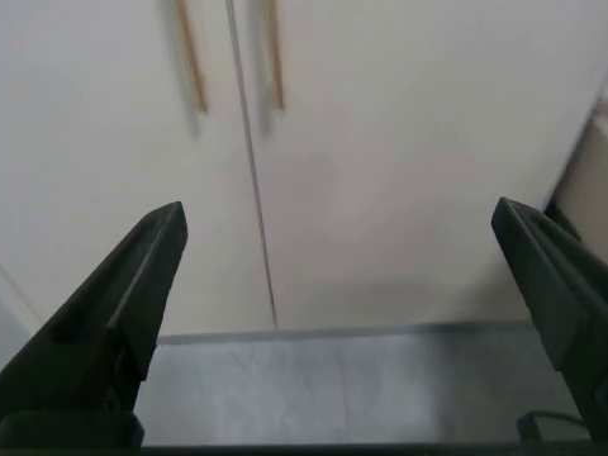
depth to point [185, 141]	0.479 metres
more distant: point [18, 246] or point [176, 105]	point [18, 246]
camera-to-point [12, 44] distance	0.405 metres
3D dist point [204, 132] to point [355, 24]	0.199 metres
